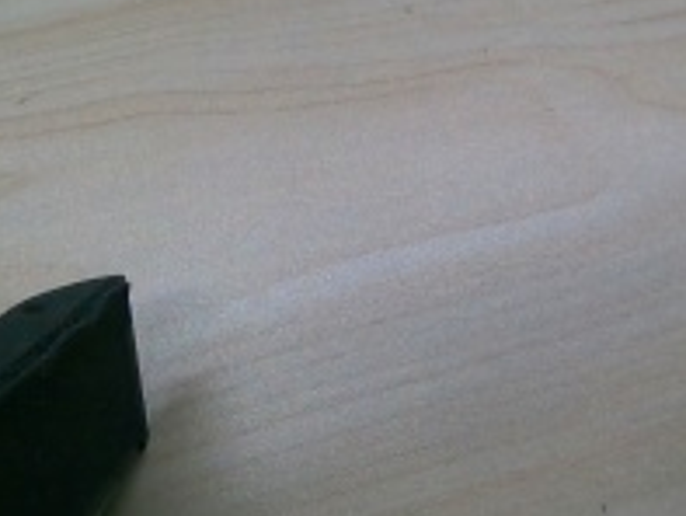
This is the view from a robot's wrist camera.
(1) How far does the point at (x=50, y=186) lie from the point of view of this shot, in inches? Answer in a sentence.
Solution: It's roughly 4.9 inches from the lens.
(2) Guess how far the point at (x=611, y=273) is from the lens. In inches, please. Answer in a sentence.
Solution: Its depth is about 4.2 inches.
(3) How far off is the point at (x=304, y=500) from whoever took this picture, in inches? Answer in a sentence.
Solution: It's about 3.9 inches away.
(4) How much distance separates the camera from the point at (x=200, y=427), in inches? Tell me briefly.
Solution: Around 4.1 inches.
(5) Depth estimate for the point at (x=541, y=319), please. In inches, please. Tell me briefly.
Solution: Close to 4.2 inches.
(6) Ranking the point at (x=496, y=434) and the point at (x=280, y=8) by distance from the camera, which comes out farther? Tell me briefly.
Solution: the point at (x=280, y=8)
